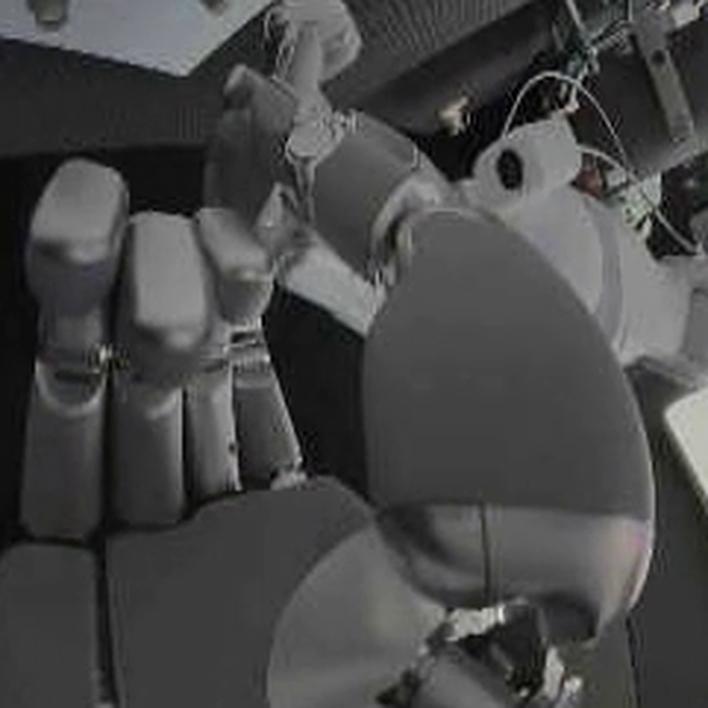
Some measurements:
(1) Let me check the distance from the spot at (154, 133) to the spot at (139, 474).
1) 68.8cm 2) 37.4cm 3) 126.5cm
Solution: 2
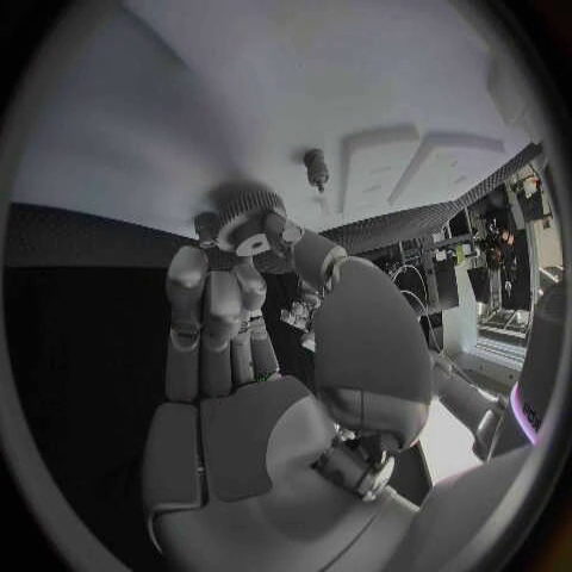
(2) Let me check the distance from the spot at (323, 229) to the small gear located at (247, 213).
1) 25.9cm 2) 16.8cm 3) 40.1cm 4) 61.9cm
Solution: 2
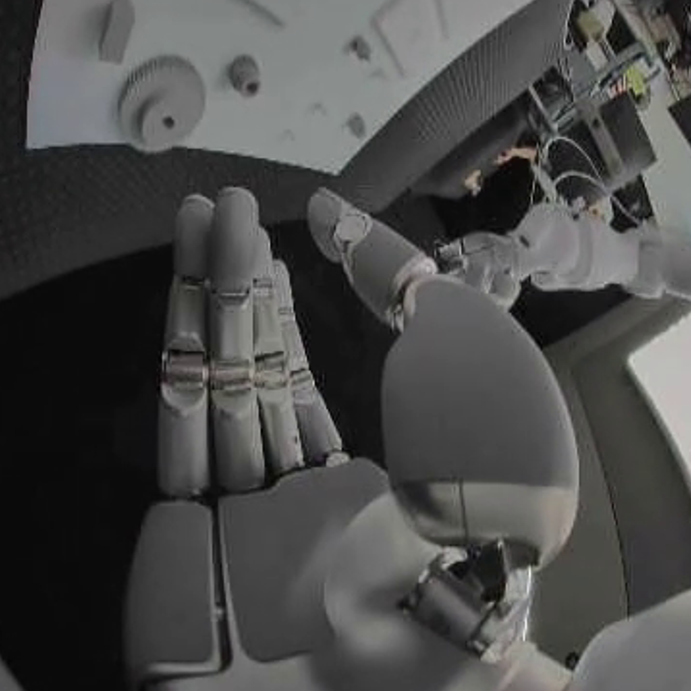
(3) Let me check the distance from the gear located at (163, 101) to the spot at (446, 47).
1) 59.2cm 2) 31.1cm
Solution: 2
